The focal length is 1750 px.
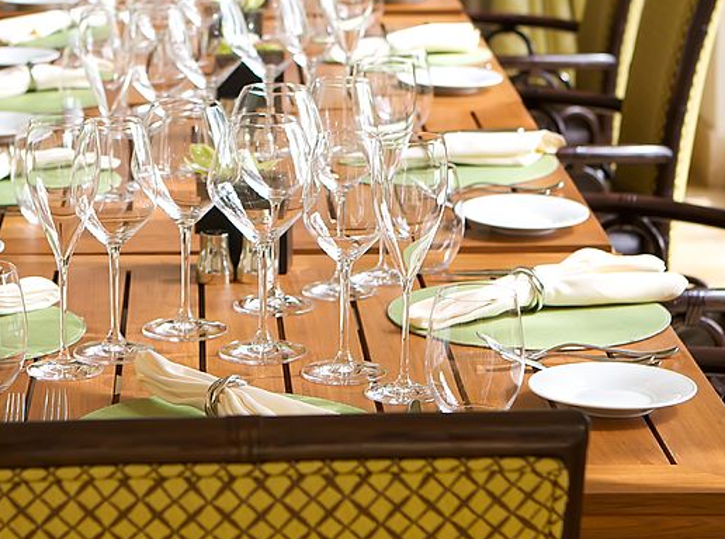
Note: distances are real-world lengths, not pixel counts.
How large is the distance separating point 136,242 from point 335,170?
47cm

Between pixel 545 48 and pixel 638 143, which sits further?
pixel 545 48

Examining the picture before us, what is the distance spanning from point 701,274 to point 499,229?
232 centimetres

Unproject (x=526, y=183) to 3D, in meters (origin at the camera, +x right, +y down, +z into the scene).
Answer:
(0.23, -0.12, 2.43)

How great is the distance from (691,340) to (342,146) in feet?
2.84

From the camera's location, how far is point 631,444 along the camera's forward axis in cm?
155

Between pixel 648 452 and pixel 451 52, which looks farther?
pixel 451 52

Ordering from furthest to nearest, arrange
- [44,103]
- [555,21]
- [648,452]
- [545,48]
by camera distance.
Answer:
1. [545,48]
2. [555,21]
3. [44,103]
4. [648,452]

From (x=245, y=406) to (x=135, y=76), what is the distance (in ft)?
4.40

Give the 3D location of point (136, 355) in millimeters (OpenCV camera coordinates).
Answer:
(-226, 87, 1738)

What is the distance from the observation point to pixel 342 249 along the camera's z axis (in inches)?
70.4

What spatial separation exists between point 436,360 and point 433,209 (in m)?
0.34

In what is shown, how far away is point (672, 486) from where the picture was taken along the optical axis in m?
1.47

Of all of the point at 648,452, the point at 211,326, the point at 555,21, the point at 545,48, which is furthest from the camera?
the point at 545,48

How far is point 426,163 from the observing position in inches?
67.8

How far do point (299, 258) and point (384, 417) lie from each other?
113 centimetres

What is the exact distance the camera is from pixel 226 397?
4.83 ft

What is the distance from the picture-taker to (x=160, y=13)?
9.78 ft

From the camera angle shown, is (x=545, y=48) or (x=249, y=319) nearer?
(x=249, y=319)

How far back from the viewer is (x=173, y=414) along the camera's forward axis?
60.1 inches

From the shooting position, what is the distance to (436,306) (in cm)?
135

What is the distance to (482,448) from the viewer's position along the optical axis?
1021mm

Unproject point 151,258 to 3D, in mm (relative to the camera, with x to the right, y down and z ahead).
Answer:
(-259, -13, 2132)
